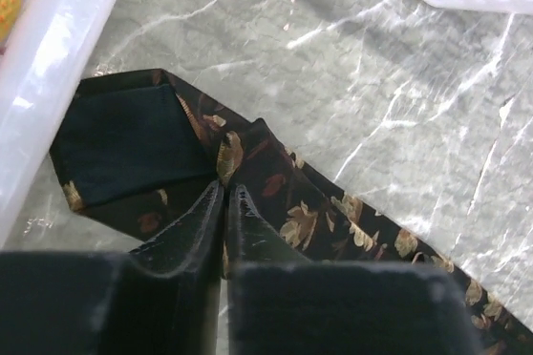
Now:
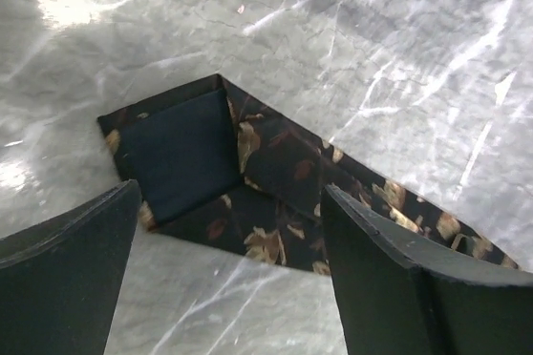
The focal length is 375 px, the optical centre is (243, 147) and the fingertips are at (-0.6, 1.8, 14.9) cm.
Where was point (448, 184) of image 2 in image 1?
[462, 198]
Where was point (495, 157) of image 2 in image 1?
[502, 176]
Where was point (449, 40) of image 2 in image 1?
[456, 66]
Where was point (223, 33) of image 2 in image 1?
[271, 46]
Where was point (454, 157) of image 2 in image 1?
[466, 173]
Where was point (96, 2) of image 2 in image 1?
[172, 12]
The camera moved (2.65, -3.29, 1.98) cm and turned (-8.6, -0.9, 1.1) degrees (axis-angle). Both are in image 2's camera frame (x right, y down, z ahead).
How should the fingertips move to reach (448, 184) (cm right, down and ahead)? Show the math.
Same point in image 1: (462, 198)
Lens distortion: small
Corrected for the turn = (462, 198) rotated by (8.6, 0.9, -1.1) degrees = (469, 137)
Shift in y = 137 − 184 = -47 px
Pixels from centre = 137 − 147 = -10 px
Depth = (focal length × move down − pixels from centre × move ahead) ÷ shift = (375 × (-3.29) − (-10) × 1.98) ÷ (-47) = (-1233.75 − (-19.8)) ÷ (-47) = -1213.95 ÷ (-47) = 25.8 cm
Right of the camera ≈ 14.3 cm
Down from the camera ≈ 2.6 cm
Offset = (right, down, depth) − fingertips = (14.3, 2.6, 25.8) − (-0.6, 1.8, 14.9) = (14.9, 0.8, 10.9) cm
Between the fingers? no
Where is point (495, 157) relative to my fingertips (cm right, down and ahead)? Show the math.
Same point in image 1: (502, 176)
Lens distortion: small
Corrected for the turn = (502, 176) rotated by (8.6, 0.9, -1.1) degrees = (511, 115)
Shift in y = 115 − 157 = -42 px
Pixels from centre = 115 − 147 = -32 px
Depth = (focal length × move down − pixels from centre × move ahead) ÷ shift = (375 × (-3.29) − (-32) × 1.98) ÷ (-42) = (-1233.75 − (-63.36)) ÷ (-42) = -1170.39 ÷ (-42) = 27.9 cm
Right of the camera ≈ 19.0 cm
Down from the camera ≈ 0.8 cm
Offset = (right, down, depth) − fingertips = (19.0, 0.8, 27.9) − (-0.6, 1.8, 14.9) = (19.6, -1.0, 13.0) cm
Between the fingers? no
